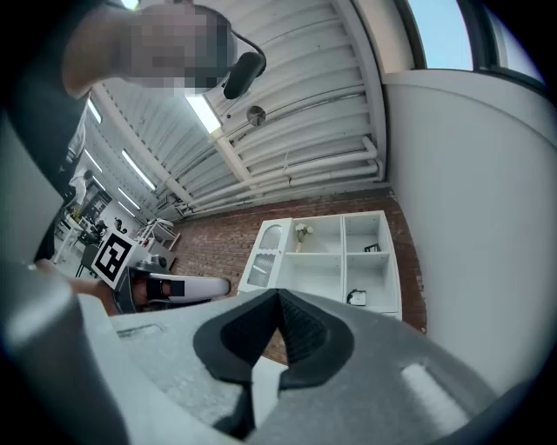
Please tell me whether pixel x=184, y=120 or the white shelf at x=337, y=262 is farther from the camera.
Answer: Pixel x=184, y=120
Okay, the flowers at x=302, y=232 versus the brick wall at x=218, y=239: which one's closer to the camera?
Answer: The flowers
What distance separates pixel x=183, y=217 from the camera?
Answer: 3446mm
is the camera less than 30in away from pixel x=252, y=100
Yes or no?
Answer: No
